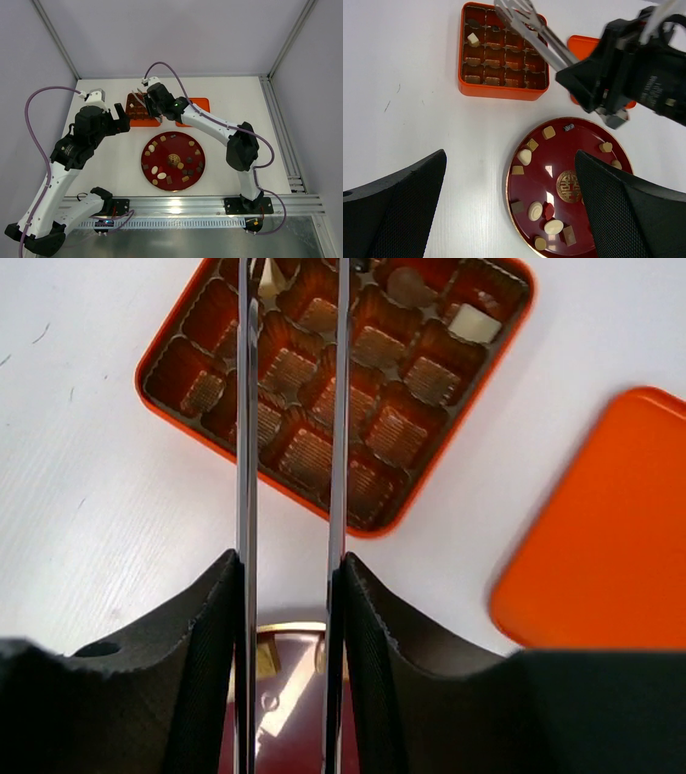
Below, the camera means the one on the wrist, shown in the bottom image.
> Report the distance the lid seen at column 601, row 532 lies ahead of the fingertips along the gripper's heading. Report lengths in mm. Just the number.
102
> For the next grasp on the lid seen at column 601, row 532, shift left or shift right?
right
